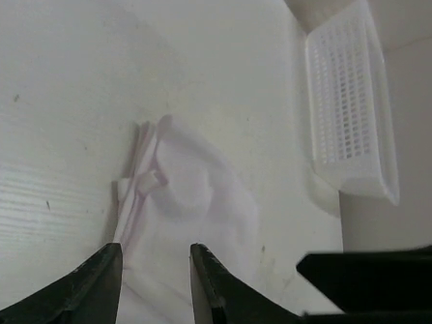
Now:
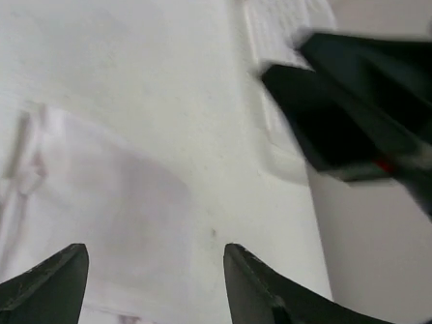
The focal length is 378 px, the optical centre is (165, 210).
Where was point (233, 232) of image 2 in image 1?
[277, 250]
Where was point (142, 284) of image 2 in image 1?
hidden
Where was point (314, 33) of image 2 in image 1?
moved
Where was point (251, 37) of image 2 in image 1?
[308, 71]
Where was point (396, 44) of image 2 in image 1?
moved
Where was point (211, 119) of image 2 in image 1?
[271, 144]
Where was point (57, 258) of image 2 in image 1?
on the gripper
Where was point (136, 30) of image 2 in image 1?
[224, 56]
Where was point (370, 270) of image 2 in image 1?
hidden
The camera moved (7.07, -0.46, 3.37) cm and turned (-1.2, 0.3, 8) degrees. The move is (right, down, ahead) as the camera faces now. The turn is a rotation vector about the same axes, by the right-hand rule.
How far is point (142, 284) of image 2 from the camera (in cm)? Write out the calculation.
Same point in image 1: hidden, so can't triangulate
Estimated depth ≈ 32.7 cm
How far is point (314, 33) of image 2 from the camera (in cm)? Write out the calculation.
Same point in image 1: it moved, so can't triangulate
Estimated depth ≈ 18.7 cm
